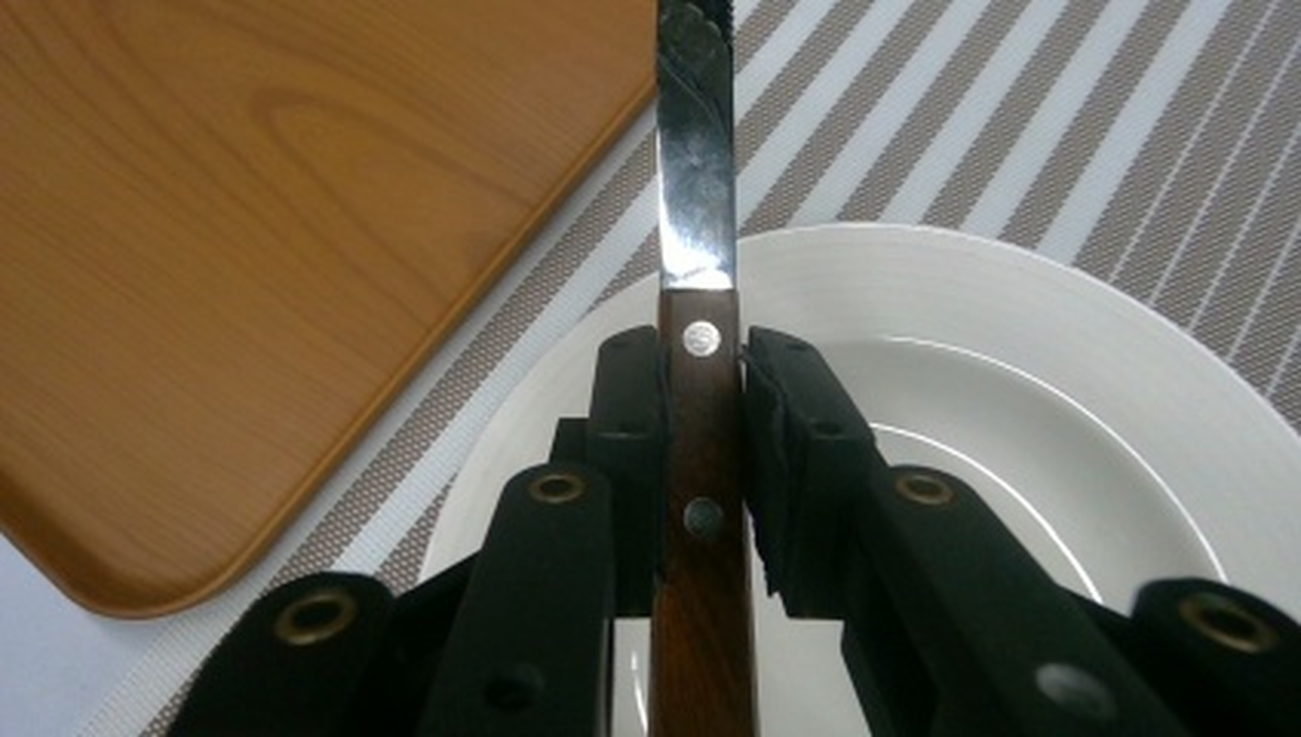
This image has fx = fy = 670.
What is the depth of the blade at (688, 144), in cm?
10.9
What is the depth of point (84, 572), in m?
0.182
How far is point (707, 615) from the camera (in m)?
0.092
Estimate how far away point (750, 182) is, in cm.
21.5
